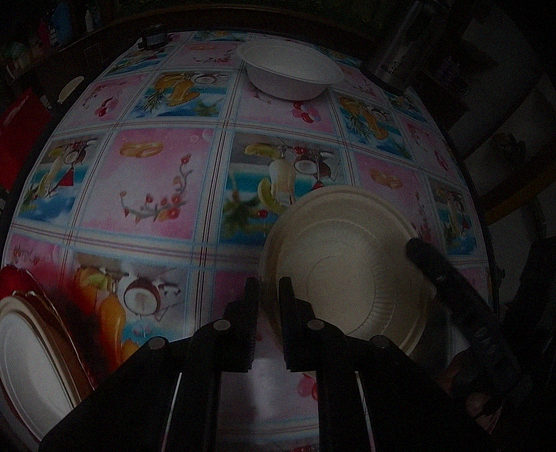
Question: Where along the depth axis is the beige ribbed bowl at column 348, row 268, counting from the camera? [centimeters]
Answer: 16.1

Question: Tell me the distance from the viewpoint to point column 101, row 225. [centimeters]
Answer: 15.5

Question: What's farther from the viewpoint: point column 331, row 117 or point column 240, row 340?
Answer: point column 331, row 117

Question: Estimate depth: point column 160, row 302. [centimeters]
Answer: 14.3

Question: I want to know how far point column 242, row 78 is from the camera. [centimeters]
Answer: 26.6

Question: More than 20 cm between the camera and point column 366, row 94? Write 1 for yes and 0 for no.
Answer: 1

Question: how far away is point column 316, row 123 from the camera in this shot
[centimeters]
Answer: 24.8

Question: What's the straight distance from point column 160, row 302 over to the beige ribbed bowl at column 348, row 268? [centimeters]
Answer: 15.1

